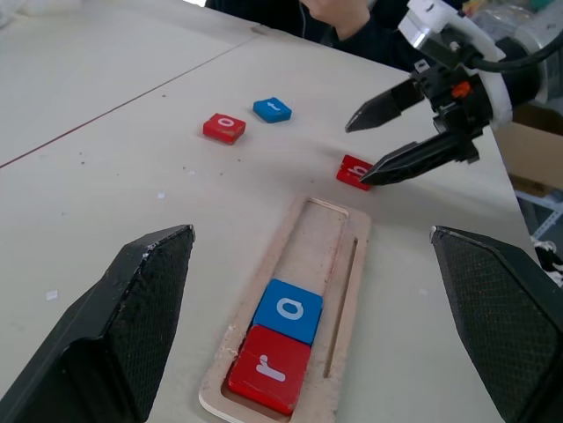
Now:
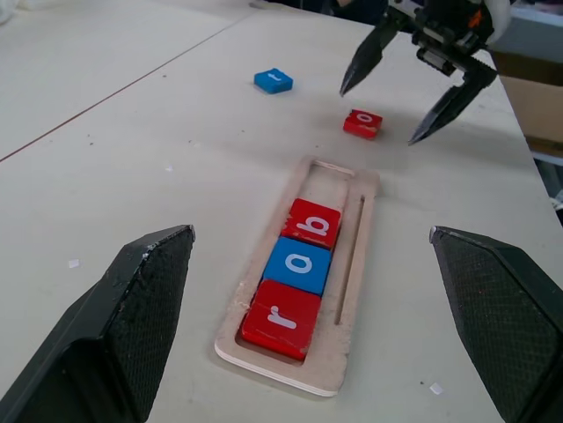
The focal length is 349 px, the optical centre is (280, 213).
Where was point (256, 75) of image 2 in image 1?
[255, 102]
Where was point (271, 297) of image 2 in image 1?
[260, 345]
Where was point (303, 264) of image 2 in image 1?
[295, 310]
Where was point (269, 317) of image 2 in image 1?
[258, 367]
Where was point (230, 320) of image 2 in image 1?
[216, 368]
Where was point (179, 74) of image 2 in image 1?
[178, 95]
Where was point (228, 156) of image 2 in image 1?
[223, 187]
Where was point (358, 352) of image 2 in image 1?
[346, 408]
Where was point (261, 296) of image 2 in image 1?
[250, 343]
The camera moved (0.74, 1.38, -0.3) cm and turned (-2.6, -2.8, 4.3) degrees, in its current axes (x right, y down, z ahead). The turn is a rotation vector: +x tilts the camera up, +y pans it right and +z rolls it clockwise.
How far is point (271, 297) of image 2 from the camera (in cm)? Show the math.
Match in image 1: (260, 345)
Lens distortion: small
Corrected for the turn = (260, 345) rotated by (2.6, 2.8, -4.3) degrees = (286, 328)
Disparity in y = 328 − 297 = 31 px
Pixels from centre = 328 − 213 = 115 px
Depth = (focal length × move down − pixels from centre × move ahead) / disparity = (349 × 1.38 − 115 × (-0.3)) / 31 = (481.62 − (-34.5)) / 31 = 516.12 / 31 = 16.6 cm
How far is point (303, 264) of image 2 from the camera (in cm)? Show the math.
Match in image 1: (295, 310)
Lens distortion: small
Corrected for the turn = (295, 310) rotated by (2.6, 2.8, -4.3) degrees = (318, 291)
Disparity in y = 291 − 264 = 27 px
Pixels from centre = 291 − 213 = 78 px
Depth = (focal length × move down − pixels from centre × move ahead) / disparity = (349 × 1.38 − 78 × (-0.3)) / 27 = (481.62 − (-23.4)) / 27 = 505.02 / 27 = 18.7 cm
